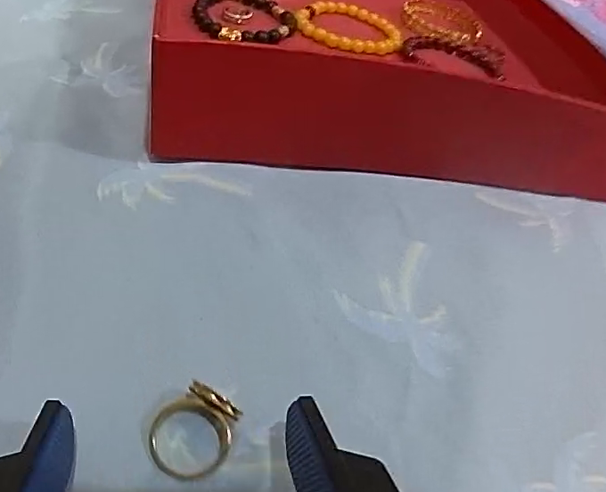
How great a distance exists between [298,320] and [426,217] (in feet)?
0.238

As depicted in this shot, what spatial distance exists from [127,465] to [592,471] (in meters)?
0.139

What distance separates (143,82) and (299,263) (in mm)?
117

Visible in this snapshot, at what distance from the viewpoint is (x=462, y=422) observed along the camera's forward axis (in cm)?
14.8

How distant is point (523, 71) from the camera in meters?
0.330

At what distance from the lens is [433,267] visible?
0.612 ft

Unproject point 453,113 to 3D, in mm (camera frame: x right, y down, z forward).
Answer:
(57, -48, 194)

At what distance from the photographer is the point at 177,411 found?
0.431 feet

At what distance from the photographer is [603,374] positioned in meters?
0.173

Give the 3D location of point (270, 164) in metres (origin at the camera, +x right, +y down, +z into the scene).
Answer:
(-0.012, -0.030, 0.204)

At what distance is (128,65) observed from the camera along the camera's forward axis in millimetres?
235

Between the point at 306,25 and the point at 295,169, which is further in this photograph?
the point at 306,25

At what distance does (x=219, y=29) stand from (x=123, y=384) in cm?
19.5

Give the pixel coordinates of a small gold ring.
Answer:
(190, 442)

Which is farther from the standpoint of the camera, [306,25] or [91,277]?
[306,25]

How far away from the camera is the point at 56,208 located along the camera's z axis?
168 mm

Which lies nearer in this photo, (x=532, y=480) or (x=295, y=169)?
(x=532, y=480)

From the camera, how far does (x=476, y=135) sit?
8.03 inches
